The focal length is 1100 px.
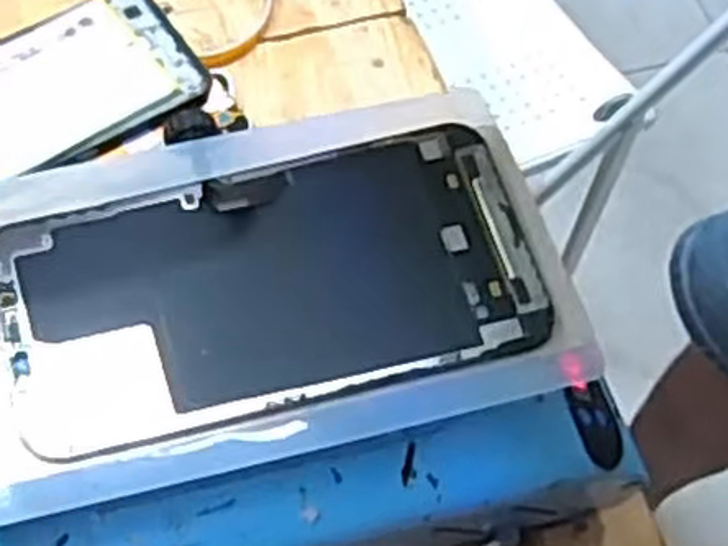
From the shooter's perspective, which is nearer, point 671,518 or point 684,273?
point 684,273

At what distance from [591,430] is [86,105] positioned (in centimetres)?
25.1

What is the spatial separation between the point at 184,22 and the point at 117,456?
0.297m

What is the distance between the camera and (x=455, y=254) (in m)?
0.340

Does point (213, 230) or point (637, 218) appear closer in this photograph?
point (213, 230)

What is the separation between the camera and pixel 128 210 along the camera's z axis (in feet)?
1.074

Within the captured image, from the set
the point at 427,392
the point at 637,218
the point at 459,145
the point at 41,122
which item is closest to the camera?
the point at 427,392

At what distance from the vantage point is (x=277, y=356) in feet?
1.032

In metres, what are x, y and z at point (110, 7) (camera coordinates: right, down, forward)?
(-0.118, -0.124, 0.502)

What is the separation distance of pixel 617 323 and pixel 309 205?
994mm

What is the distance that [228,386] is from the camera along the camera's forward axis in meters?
0.307

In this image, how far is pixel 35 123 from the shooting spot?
0.464m

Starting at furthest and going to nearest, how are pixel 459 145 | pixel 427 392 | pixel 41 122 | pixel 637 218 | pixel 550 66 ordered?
pixel 637 218, pixel 550 66, pixel 41 122, pixel 459 145, pixel 427 392

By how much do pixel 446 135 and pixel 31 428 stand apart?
0.516 feet

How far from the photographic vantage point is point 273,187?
33.7cm

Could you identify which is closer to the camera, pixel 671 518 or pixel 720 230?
pixel 720 230

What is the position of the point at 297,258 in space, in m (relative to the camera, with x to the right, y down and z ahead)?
(-0.020, -0.004, 0.330)

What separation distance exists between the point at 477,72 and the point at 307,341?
66.8 cm

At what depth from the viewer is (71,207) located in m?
0.324

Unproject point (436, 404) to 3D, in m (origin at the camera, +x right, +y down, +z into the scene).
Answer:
(0.020, 0.038, 0.322)

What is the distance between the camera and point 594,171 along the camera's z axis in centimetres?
84.7

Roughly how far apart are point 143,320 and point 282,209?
0.186ft

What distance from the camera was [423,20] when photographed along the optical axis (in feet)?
3.175
